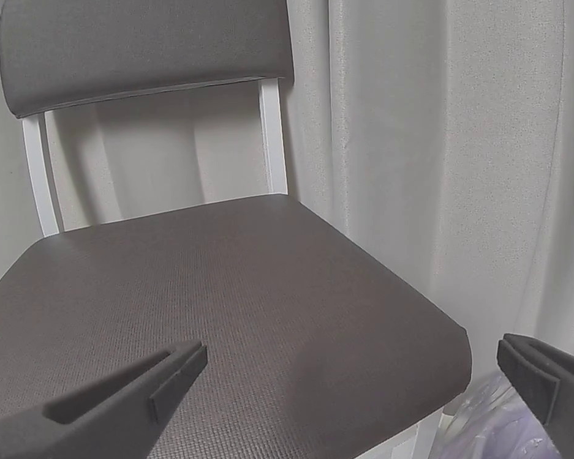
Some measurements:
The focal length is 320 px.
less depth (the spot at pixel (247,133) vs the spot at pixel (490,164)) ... The spot at pixel (490,164)
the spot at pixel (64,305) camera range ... 23.4 cm
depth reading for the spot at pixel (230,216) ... 39.2 cm
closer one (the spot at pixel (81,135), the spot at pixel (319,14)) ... The spot at pixel (319,14)
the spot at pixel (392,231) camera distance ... 36.8 cm
